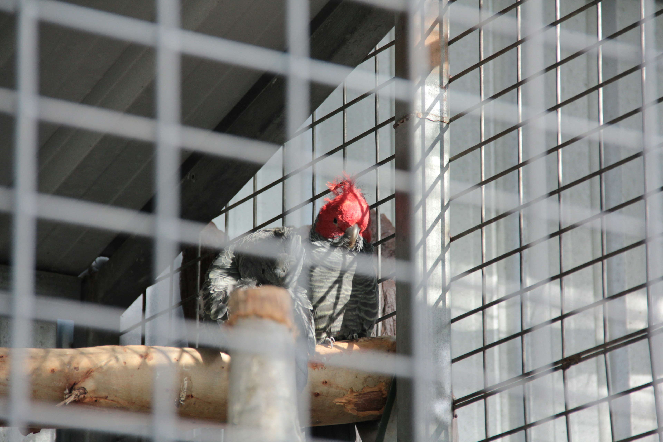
| width across the grey cockatoo located at [341, 267] | 0.3 feet. |
| lens-to-grey cockatoo located at [341, 267] distance | 4.7 feet. |
